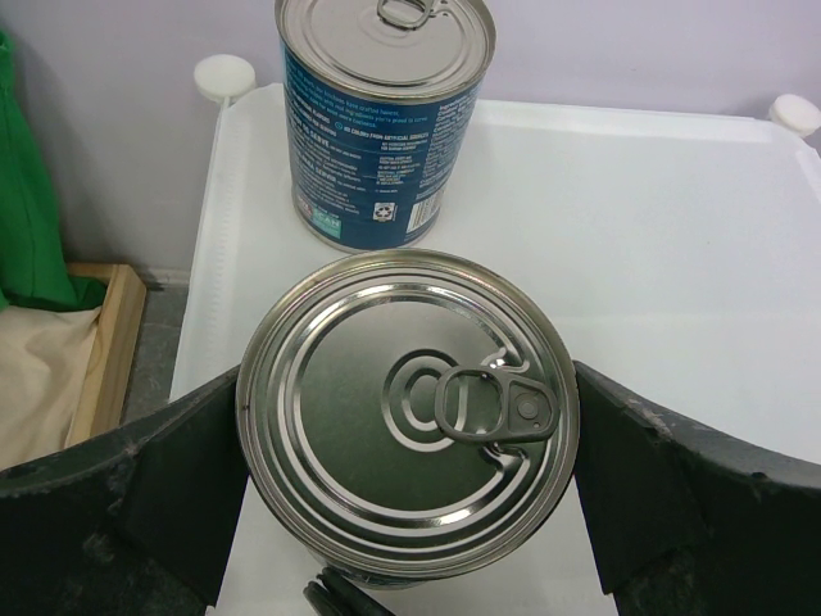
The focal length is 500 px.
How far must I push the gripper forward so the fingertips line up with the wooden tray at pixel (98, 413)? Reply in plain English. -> The gripper's remaining advance to be level with the wooden tray at pixel (98, 413) is 13.9 cm.
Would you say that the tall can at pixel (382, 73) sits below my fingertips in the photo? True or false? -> False.
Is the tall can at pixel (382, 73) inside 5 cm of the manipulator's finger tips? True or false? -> false
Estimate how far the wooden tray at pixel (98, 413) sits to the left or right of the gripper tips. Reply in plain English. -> Measured sideways from the fingers, the position of the wooden tray at pixel (98, 413) is 29.4 cm to the left.
